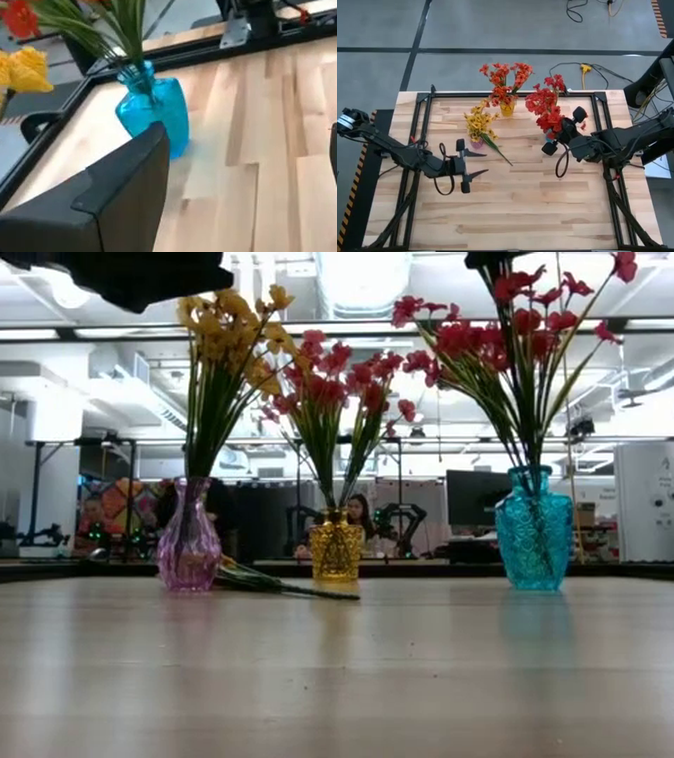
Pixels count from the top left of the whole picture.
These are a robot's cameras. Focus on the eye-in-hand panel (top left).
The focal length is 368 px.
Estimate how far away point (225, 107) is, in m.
0.550
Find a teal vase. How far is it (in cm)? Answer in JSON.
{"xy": [152, 111], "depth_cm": 45.0}
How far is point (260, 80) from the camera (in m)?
0.586
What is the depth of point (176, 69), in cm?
71.1
